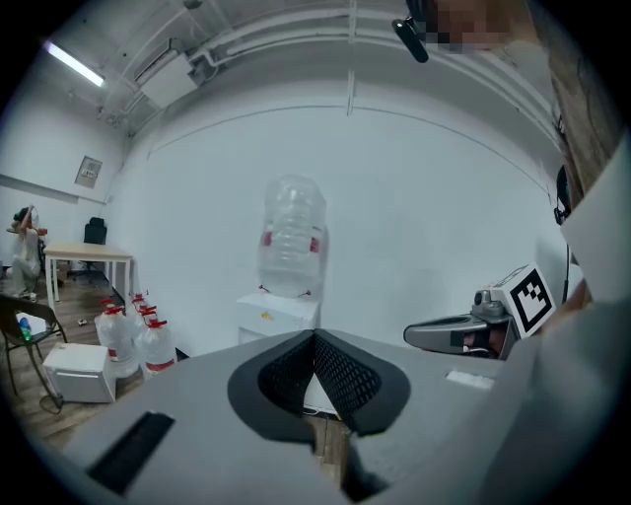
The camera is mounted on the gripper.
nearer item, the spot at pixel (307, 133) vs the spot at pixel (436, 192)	The spot at pixel (436, 192).
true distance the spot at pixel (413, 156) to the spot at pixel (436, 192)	11.0 inches.
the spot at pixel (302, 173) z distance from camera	33.2 inches.
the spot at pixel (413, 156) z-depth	30.0 inches.
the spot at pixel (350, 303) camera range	29.6 inches.
